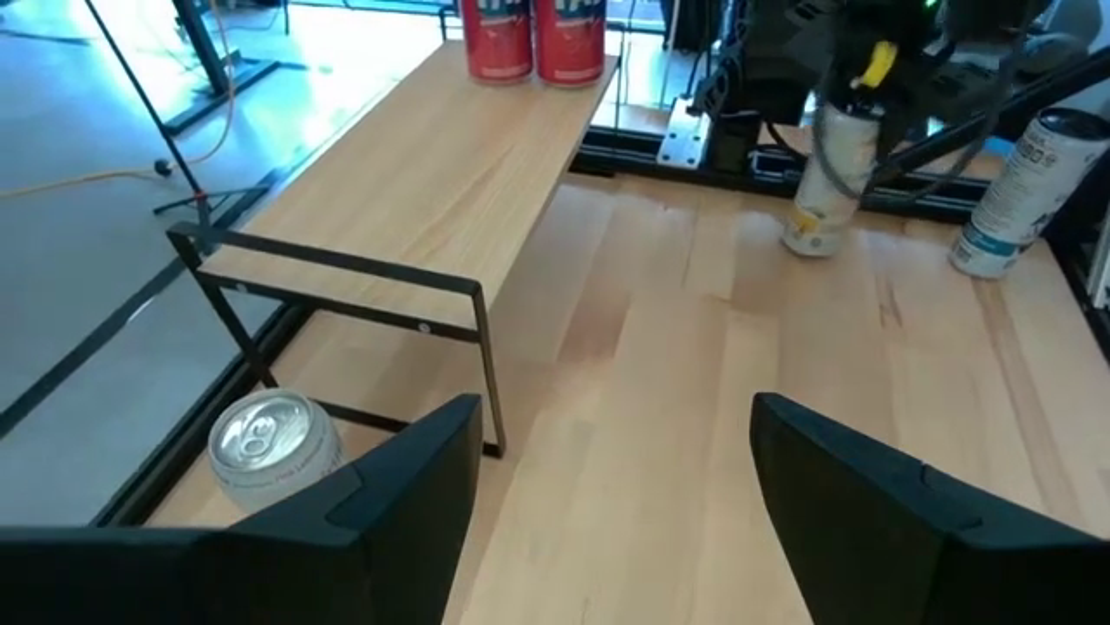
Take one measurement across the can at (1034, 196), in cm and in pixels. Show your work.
Physical size ≈ 5.7 cm
Opposite edges: (1003, 173), (1056, 213)
Size in pixels = √((1056 − 1003)² + (213 − 173)²) = 66 px
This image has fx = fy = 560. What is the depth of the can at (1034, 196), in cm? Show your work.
Distance from the camera = focal length × physical size / size in pixels = 560 × 5.7 / 66 = 48.4 cm
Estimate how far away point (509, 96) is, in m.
0.53
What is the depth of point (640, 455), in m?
0.43
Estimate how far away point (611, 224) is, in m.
0.63
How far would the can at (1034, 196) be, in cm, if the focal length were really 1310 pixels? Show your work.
Distance from the camera = focal length × physical size / size in pixels = 1310 × 5.7 / 66 = 113.1 cm
